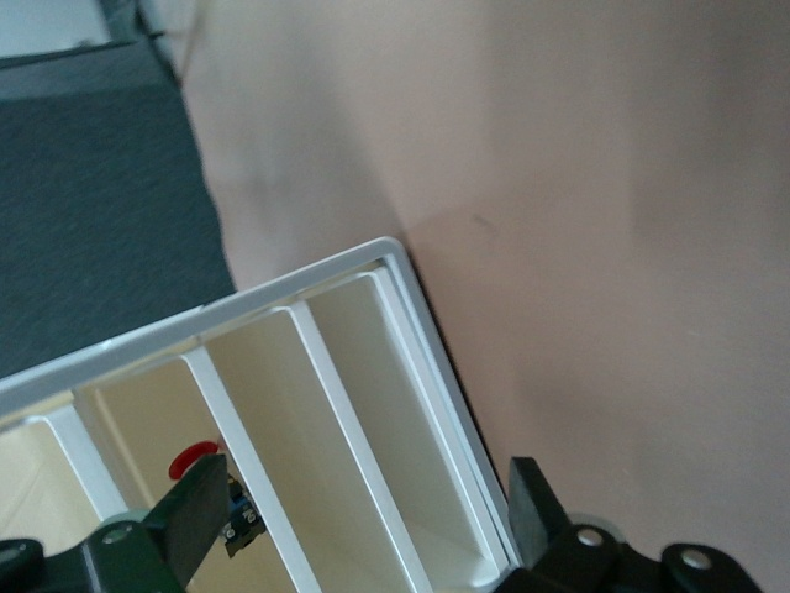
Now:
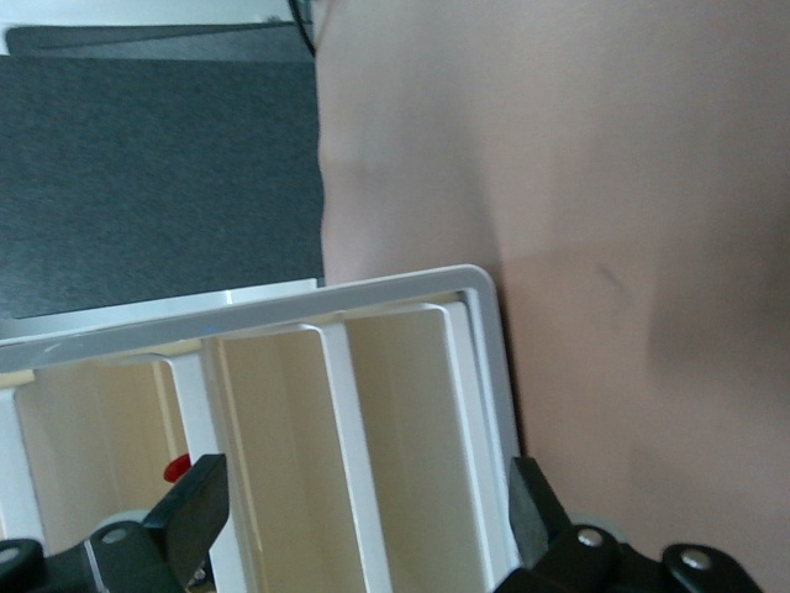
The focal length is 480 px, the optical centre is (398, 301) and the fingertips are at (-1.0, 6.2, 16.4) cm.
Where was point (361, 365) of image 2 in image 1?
[324, 331]
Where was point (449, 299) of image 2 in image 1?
[374, 266]
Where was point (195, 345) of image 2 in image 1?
[195, 341]
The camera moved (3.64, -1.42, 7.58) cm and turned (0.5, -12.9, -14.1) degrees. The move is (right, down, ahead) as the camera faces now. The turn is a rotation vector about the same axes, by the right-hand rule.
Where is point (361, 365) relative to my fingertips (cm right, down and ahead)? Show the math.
In image 1: (324, 331)
Lens distortion: small
Without the rotation = (324, 331) rotated by (-0.5, 12.9, 14.1) degrees = (426, 329)
Disparity in x = 426 - 361 = 65 px
Pixels from centre = 426 - 398 = 28 px
Depth = (focal length × move right - pixels from centre × move ahead) / disparity = (480 × 3.64 - 28 × 7.58) / 65 = (1747.2 - 212.24) / 65 = 1534.96 / 65 = 23.6 cm
Right of the camera = (x - centre x) × depth / focal length = (361 - 398) × 23.6 / 480 = -1.8 cm
Down from the camera = (y - centre y) × depth / focal length = (365 - 301) × 23.6 / 480 = 3.1 cm
From the fingertips = (right, down, depth) - fingertips = (-1.8, 3.1, 23.6) - (-1.0, 6.2, 16.4) = (-0.8, -3.1, 7.2) cm
Between the fingers? no
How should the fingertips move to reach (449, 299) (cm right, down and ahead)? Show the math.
In image 1: (374, 266)
Lens distortion: small
Without the rotation = (374, 266) rotated by (-0.5, 12.9, 14.1) degrees = (491, 278)
Disparity in x = 491 - 449 = 42 px
Pixels from centre = 491 - 398 = 93 px
Depth = (focal length × move right - pixels from centre × move ahead) / disparity = (480 × 3.64 - 93 × 7.58) / 42 = (1747.2 - 704.94) / 42 = 1042.26 / 42 = 24.8 cm
Right of the camera = (x - centre x) × depth / focal length = (449 - 398) × 24.8 / 480 = 2.6 cm
Down from the camera = (y - centre y) × depth / focal length = (299 - 301) × 24.8 / 480 = -0.1 cm
From the fingertips = (right, down, depth) - fingertips = (2.6, -0.1, 24.8) - (-1.0, 6.2, 16.4) = (3.6, -6.3, 8.4) cm
Between the fingers? no
